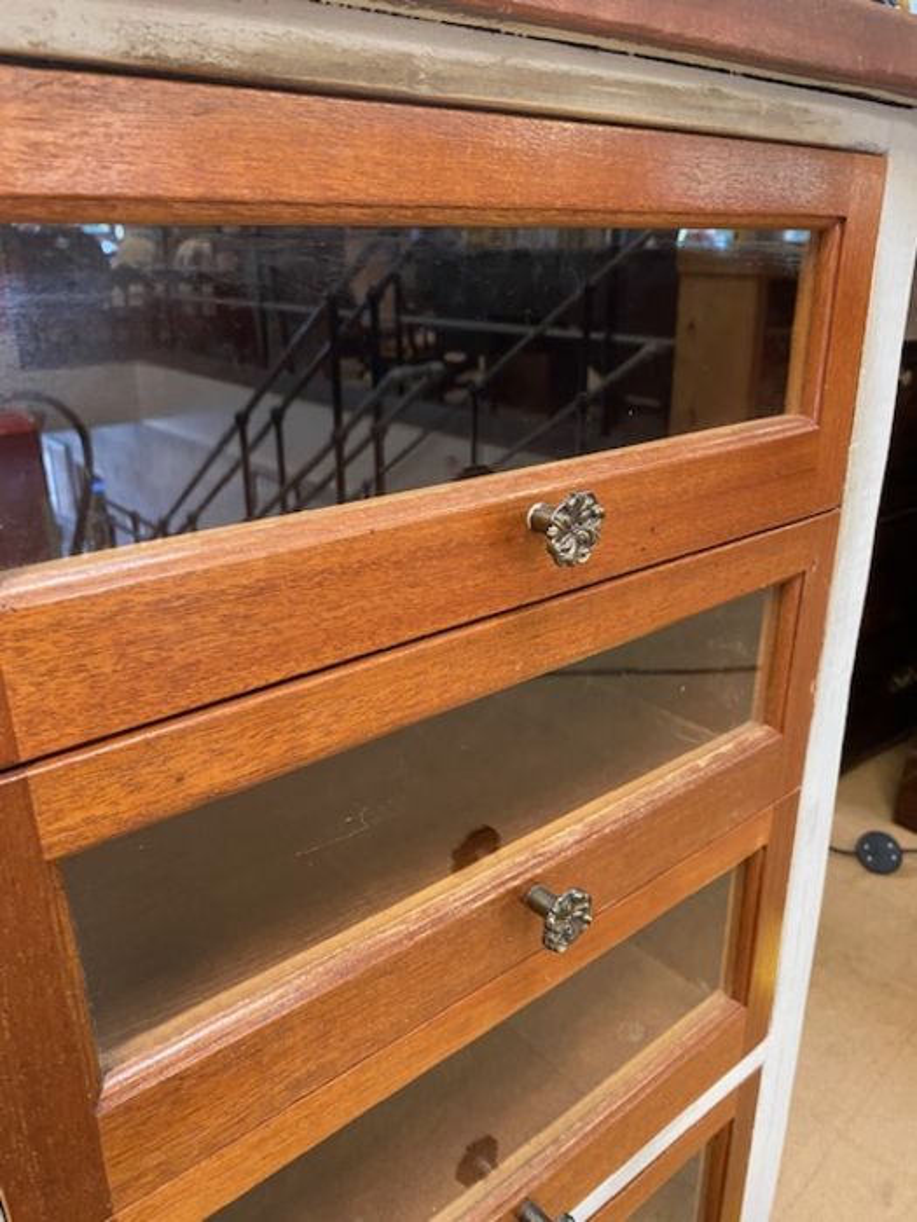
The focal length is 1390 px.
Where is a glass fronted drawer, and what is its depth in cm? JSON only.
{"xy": [413, 840], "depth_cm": 67.2}
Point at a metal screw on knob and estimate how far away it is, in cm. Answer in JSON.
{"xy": [568, 528], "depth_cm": 58.3}
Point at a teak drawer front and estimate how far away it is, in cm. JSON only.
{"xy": [460, 906], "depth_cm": 63.6}
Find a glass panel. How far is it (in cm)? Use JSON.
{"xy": [383, 823], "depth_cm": 67.1}
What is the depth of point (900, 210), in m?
0.700
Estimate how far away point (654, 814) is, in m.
0.713
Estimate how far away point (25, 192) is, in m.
0.441
